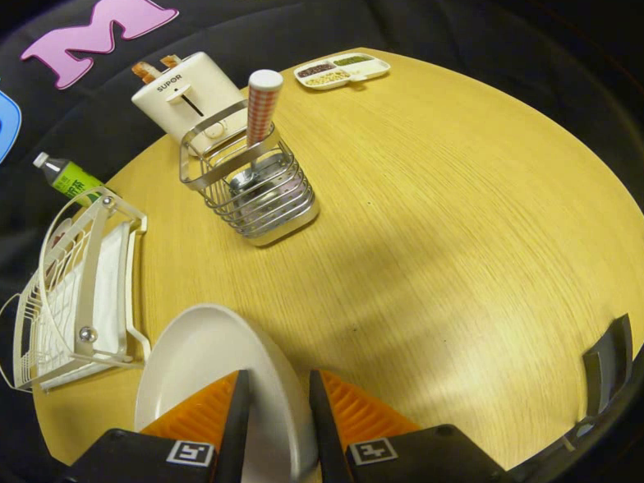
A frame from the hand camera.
| closer one (the cream toaster at pixel (189, 94), the spoon at pixel (263, 107)) | The spoon |
| shallower of the round wooden table at pixel (448, 234) and the green-labelled bottle at pixel (70, 178) | The round wooden table |
| Euclidean distance the cream toaster at pixel (189, 94) to the spoon at pixel (263, 107) | 25.4 cm |
| distance from camera to the surface at (158, 147) | 47.9 cm |
| closer: the surface at (199, 106) or the surface at (136, 344) | The surface at (136, 344) |
| the surface at (223, 243) depth value | 24.8 cm |
| closer to camera (the surface at (305, 253) vs the surface at (329, 125)) | The surface at (305, 253) |
| depth to the surface at (258, 111) | 10.6 cm |
